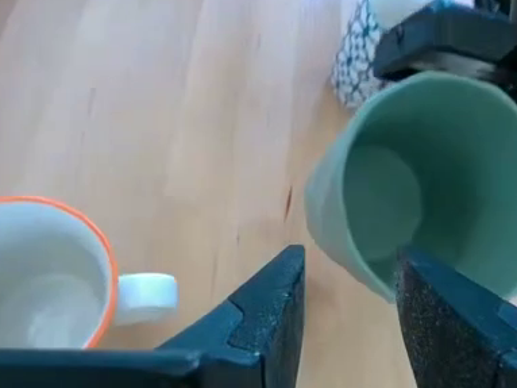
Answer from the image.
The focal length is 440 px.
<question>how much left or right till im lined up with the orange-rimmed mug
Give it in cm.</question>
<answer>Left: 18.1 centimeters.</answer>
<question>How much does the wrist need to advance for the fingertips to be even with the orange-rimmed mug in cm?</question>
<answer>11.1 centimeters.</answer>
